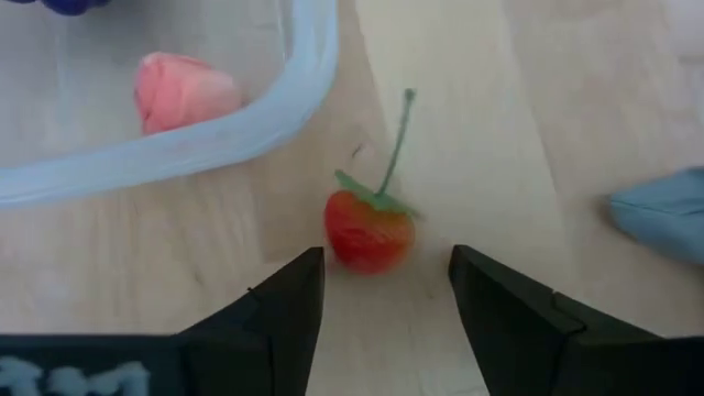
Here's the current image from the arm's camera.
[INFO] the tupperware @ (314,77) along-axis offset from the gripper tips: 2.4 centimetres
[INFO] sideways and up-down end effector shift to the small stemmed red fruit @ (369,229): 0.6 centimetres to the left and 1.2 centimetres up
[INFO] gripper-frame vertical shift to the tupperware @ (314,77): 5.2 centimetres up
[INFO] the tupperware @ (314,77) left-right relation to gripper: left
[INFO] the small stemmed red fruit @ (369,229) distance to camera: 10.1 centimetres
